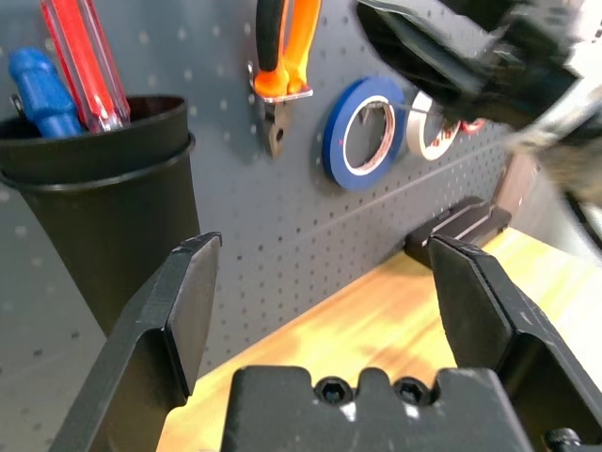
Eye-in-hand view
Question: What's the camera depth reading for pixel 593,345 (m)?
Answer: 0.43 meters

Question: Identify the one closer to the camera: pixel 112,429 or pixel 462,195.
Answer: pixel 112,429

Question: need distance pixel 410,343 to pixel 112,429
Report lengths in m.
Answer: 0.42 meters

